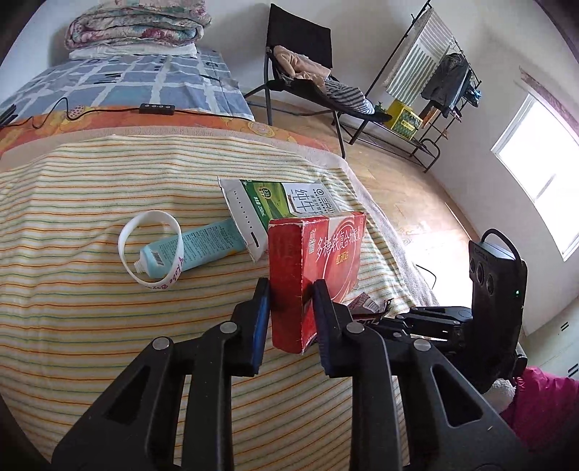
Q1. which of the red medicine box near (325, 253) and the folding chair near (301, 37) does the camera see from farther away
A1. folding chair

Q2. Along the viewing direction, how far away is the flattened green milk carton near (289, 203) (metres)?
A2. 0.229

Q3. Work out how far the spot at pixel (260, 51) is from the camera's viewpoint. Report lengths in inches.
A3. 47.1

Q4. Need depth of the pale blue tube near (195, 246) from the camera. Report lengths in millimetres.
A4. 173

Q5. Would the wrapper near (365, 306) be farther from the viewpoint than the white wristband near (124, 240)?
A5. Yep.

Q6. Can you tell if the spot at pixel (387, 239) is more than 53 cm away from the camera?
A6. Nope.

